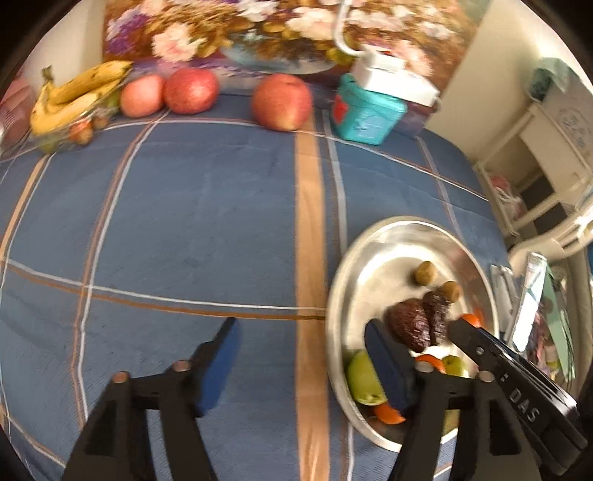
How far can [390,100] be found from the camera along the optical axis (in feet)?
0.715

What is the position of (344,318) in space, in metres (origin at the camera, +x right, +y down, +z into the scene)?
(0.035, 0.046, 0.174)

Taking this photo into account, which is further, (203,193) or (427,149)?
(427,149)

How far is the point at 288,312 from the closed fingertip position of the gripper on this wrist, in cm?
4.6

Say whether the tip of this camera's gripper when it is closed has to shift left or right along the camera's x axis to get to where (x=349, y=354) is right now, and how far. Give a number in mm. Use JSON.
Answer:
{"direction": "right", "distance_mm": 40}

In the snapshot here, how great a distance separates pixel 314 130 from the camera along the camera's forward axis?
0.267 meters

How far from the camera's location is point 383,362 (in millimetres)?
85

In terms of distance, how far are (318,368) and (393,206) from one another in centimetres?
18.9

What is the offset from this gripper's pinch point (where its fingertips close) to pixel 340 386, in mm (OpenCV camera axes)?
(27, 50, 3)

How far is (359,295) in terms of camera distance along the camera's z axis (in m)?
0.194

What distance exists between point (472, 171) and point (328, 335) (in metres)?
0.523

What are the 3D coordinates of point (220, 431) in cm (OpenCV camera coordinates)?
(-5.9, 12.8, 12.6)

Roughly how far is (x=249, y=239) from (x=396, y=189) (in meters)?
0.191

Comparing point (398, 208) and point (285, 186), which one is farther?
point (398, 208)

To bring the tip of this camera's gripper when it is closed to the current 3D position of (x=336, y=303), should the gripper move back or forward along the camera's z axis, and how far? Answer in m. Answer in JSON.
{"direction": "forward", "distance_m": 0.024}

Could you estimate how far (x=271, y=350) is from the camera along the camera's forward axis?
0.161 meters

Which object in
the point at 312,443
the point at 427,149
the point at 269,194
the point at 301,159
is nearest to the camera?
the point at 312,443

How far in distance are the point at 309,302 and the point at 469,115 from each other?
21.04 inches

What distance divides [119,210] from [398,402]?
25.3 cm

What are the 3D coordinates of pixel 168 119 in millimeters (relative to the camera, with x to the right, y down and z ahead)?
(-173, -185, 219)

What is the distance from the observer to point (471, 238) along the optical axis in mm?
278

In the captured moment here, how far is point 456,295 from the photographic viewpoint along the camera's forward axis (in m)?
0.205

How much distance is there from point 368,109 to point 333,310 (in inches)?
9.52

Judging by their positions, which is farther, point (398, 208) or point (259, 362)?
point (398, 208)

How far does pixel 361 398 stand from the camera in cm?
13.2

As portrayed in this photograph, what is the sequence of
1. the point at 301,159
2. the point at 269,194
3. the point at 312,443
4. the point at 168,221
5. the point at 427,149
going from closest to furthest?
the point at 312,443 → the point at 168,221 → the point at 269,194 → the point at 301,159 → the point at 427,149

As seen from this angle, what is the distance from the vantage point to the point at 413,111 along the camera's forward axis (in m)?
0.291
